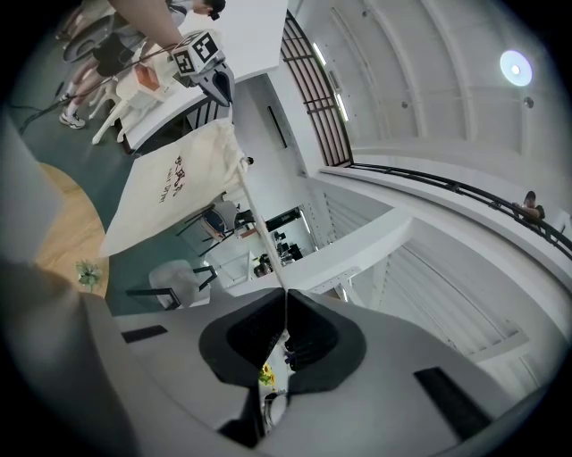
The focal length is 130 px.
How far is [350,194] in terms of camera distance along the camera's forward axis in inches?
69.39

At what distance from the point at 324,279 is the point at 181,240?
1848 millimetres

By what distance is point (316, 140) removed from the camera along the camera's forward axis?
2.703 meters

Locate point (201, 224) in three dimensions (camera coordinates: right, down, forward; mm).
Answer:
(-1091, 1, 1545)

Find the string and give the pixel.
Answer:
(266, 237)

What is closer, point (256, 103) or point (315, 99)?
point (315, 99)

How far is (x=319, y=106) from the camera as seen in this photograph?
2.455 m

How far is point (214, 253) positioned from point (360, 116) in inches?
259.62

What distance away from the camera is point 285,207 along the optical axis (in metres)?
4.544

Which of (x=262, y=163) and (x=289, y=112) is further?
(x=262, y=163)

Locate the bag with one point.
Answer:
[174, 192]

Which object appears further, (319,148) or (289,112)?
(319,148)

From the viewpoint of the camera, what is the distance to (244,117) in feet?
9.810

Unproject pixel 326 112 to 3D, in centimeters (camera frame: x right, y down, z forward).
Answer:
(87.4, -255.2, 253.9)

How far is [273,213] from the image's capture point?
4547 millimetres

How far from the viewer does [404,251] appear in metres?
1.443

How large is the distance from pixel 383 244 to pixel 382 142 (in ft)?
15.662

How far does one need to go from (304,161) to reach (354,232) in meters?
2.344

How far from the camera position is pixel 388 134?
3474 mm
